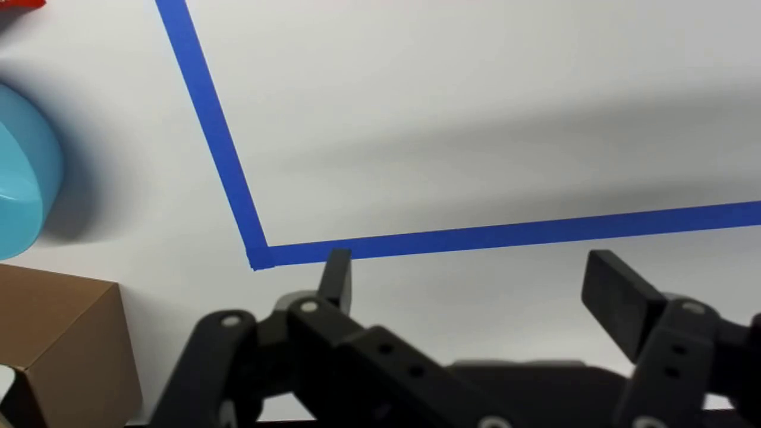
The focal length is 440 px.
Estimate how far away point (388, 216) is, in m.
0.375
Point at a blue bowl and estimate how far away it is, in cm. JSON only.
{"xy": [30, 149], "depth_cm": 33.1}
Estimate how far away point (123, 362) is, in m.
0.469
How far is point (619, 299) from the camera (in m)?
0.136
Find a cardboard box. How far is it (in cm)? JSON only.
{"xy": [64, 336], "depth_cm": 38.2}
